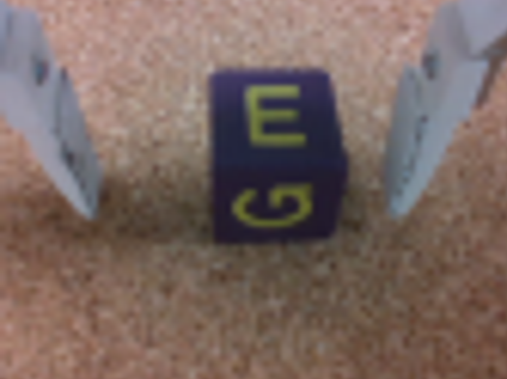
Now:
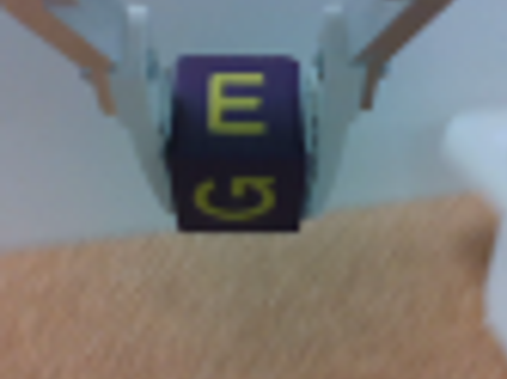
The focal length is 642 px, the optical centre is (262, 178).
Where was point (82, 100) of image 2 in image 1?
out of view
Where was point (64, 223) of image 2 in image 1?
out of view
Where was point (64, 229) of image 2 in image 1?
out of view
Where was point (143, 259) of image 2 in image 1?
out of view
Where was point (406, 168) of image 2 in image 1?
out of view
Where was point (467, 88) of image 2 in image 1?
out of view
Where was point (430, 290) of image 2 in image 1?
out of view
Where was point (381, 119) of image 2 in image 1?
out of view
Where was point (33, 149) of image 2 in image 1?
out of view
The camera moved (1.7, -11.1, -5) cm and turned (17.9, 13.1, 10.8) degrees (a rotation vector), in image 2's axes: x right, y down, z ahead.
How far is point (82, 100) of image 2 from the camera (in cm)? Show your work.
Same point in image 1: out of view, so can't triangulate
Depth ≈ 37.7 cm
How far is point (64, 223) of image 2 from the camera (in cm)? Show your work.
Same point in image 1: out of view, so can't triangulate
Depth ≈ 41.2 cm
